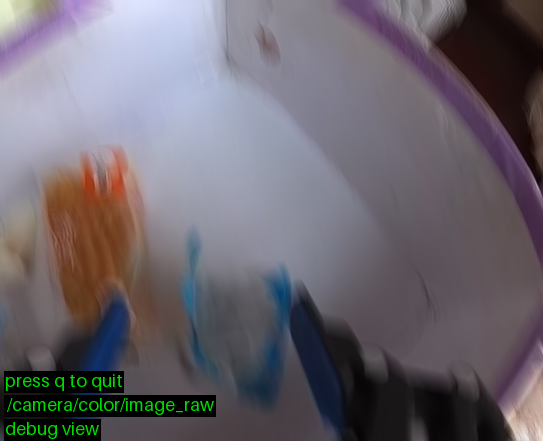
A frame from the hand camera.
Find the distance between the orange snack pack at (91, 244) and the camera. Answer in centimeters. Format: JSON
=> {"value_cm": 15.3}
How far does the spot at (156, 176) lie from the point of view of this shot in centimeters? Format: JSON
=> {"value_cm": 21.1}
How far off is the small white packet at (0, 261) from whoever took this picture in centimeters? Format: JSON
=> {"value_cm": 15.2}
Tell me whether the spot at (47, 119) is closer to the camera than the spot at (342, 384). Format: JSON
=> {"value": false}
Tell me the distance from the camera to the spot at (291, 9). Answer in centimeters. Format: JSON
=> {"value_cm": 15.3}
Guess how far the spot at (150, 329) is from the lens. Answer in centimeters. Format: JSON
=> {"value_cm": 18.0}
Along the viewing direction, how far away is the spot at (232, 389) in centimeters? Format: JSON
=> {"value_cm": 17.5}
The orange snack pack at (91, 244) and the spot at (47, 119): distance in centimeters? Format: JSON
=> {"value_cm": 8.7}
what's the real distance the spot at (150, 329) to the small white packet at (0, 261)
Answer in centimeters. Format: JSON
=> {"value_cm": 10.4}
